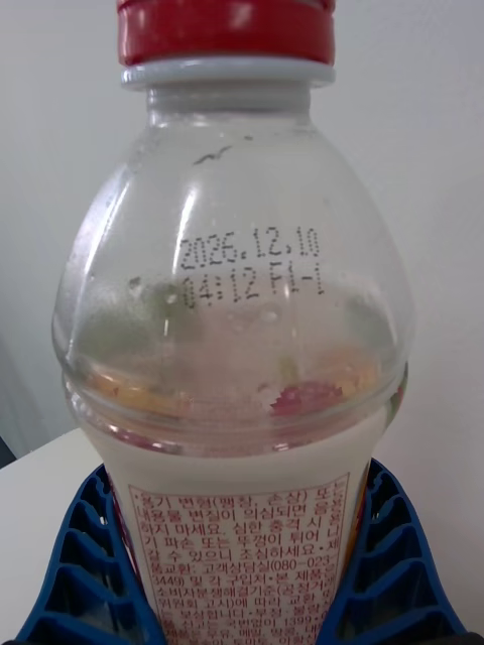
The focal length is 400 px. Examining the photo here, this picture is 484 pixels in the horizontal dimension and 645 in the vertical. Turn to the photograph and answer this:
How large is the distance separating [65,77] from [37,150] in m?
0.127

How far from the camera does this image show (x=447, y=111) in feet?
0.672

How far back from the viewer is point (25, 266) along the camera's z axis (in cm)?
66.6

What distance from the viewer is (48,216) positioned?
528 mm

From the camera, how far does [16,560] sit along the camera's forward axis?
45.7cm

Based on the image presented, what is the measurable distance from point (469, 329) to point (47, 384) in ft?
2.664

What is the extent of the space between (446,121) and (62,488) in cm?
60.1

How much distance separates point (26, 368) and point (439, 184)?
3.051 ft

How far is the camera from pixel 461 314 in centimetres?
23.9

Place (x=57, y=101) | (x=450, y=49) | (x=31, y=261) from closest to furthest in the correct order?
(x=450, y=49), (x=57, y=101), (x=31, y=261)

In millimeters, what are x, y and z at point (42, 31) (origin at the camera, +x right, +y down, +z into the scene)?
(-191, -289, 384)

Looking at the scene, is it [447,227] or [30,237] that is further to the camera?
[30,237]

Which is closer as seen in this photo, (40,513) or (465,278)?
(465,278)

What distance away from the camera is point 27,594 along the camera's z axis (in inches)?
16.54

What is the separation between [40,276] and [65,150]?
262 mm

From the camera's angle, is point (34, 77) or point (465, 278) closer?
point (465, 278)

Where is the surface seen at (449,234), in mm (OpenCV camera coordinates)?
(122, -53, 227)

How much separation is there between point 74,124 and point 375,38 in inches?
12.32

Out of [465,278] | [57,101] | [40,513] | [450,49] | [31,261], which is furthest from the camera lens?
[31,261]

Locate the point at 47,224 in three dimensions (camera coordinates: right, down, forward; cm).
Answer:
(-26.1, -13.9, 54.0)

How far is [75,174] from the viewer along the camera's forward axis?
0.440 m

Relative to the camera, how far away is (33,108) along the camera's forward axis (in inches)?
17.73

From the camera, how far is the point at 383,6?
0.206 meters
